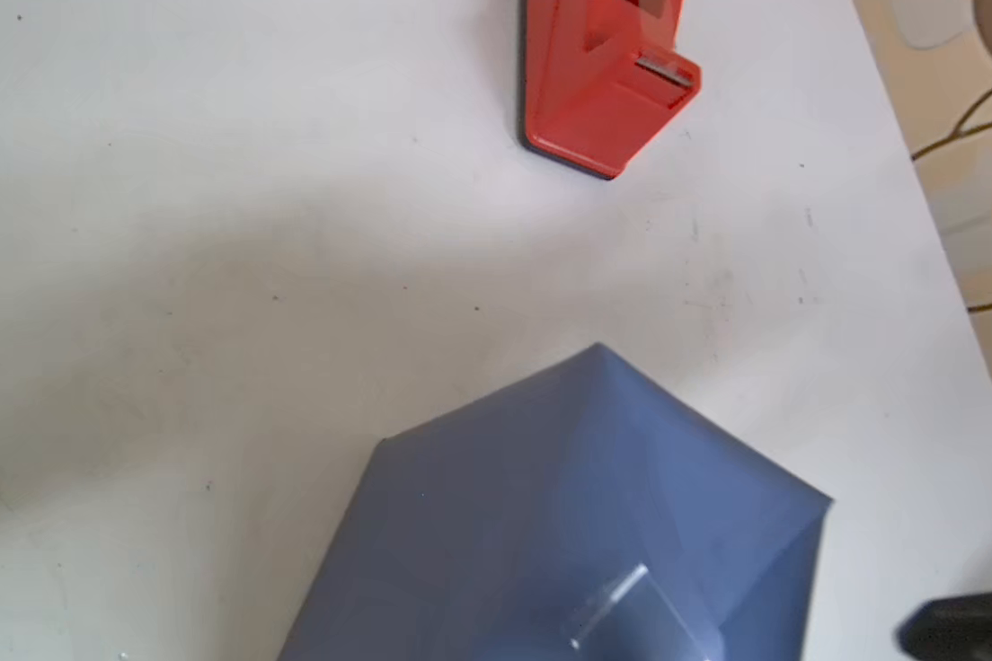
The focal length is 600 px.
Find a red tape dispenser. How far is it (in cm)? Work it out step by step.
Position in the image: (598, 46)
Opposite edges: (524, 19), (679, 19)
Span in the image = 679 - 524 = 155 px
Real span ≈ 7.3 cm
Depth = focal length * real span / span in the image = 600 * 7.3 / 155 = 28.3 cm
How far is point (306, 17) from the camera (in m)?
0.255
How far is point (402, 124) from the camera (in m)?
0.269
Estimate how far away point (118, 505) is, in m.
0.195
